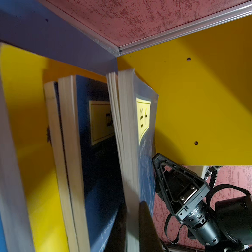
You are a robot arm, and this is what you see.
How far is the yellow cover at (18, 111) from where the picture was taken, in inches?
3.1 inches.
How far should the hand move laterally to line up with the yellow cover at (18, 111), in inches?
Left by 2.5 inches.
